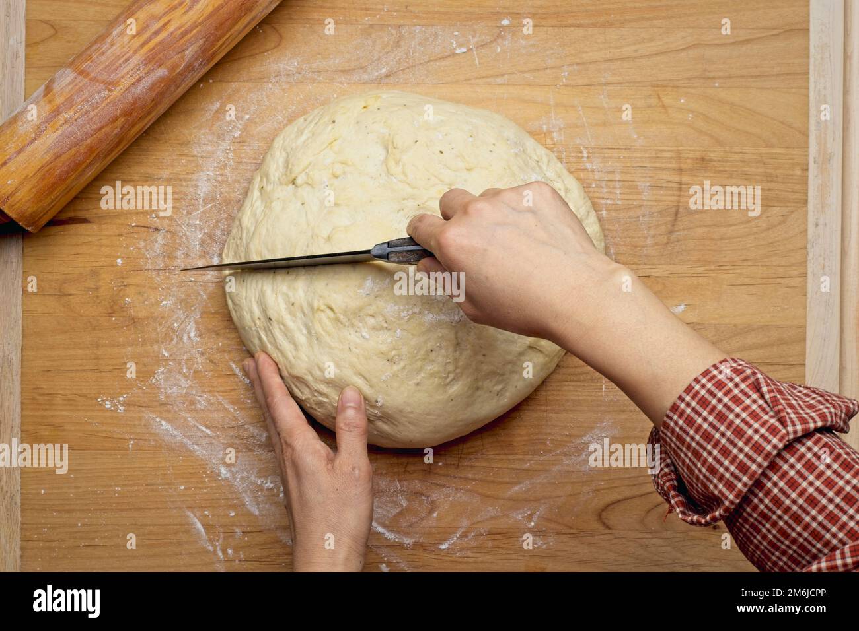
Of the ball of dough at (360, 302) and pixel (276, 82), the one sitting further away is pixel (276, 82).
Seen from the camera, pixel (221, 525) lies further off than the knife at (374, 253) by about 138 millimeters.
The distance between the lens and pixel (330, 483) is 652 millimeters.
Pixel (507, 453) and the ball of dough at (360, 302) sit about 209 millimeters from each other.
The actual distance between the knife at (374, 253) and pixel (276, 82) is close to 247 millimeters.
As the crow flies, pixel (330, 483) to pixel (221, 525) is 153 millimeters.
